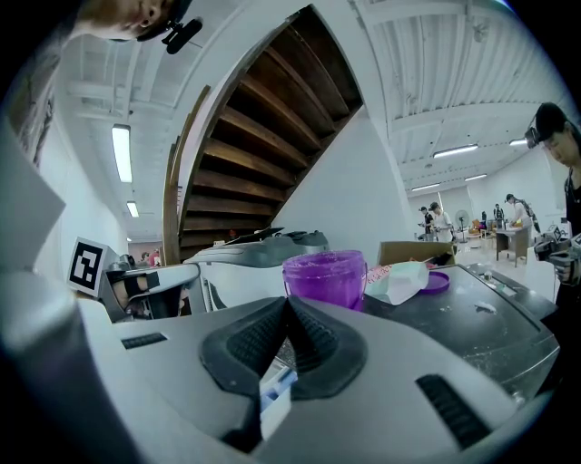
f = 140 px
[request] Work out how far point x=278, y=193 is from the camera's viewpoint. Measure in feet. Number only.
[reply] 5.9
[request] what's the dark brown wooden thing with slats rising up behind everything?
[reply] a staircase seen from below
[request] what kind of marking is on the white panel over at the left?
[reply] it has a blocky black and white square pattern, like a printed tag marker.
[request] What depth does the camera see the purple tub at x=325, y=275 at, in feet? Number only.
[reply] 0.7
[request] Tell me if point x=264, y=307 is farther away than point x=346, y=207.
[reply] No.
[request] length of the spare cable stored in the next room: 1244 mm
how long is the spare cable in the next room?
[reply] the spare cable is 1244 mm long.
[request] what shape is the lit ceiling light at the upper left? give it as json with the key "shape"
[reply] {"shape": "long thin rectangle"}
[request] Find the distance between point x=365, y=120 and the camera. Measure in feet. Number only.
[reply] 4.1
